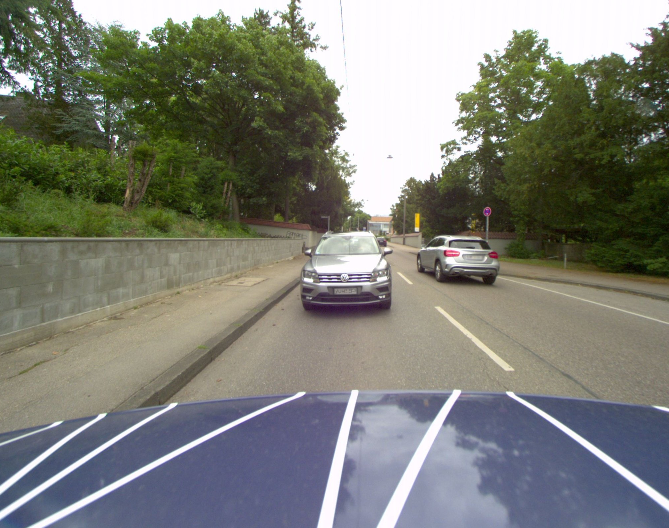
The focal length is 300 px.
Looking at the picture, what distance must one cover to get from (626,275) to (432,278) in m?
9.40

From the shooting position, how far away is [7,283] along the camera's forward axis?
369cm

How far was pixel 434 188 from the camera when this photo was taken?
26147 mm

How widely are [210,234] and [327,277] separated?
8540mm

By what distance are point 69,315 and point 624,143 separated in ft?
61.4

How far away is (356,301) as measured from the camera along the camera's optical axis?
17.9 ft

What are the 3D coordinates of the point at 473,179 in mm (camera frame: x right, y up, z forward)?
(11059, 6683, 22617)

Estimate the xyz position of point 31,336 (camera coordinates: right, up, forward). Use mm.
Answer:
(-3614, -849, 3995)

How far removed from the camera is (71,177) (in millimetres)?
8522

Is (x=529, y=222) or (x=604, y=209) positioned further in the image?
(x=529, y=222)

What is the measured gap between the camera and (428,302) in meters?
7.10

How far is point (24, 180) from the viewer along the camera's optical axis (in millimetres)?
7377

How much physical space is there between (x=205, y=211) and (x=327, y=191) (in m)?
14.3

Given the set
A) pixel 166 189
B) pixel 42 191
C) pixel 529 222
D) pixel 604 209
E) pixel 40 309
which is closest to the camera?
pixel 40 309

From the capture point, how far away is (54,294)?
4235mm

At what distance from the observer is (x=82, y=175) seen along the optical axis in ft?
28.5

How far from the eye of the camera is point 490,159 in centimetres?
2171

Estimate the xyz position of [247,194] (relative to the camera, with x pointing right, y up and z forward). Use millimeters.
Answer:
(-5331, 4379, 19049)

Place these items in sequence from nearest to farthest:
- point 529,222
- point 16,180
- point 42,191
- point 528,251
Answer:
point 16,180 → point 42,191 → point 528,251 → point 529,222

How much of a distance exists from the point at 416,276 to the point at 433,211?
17094 millimetres

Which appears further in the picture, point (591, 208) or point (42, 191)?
point (591, 208)

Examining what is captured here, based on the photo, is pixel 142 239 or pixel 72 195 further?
pixel 72 195

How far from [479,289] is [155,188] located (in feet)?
38.0
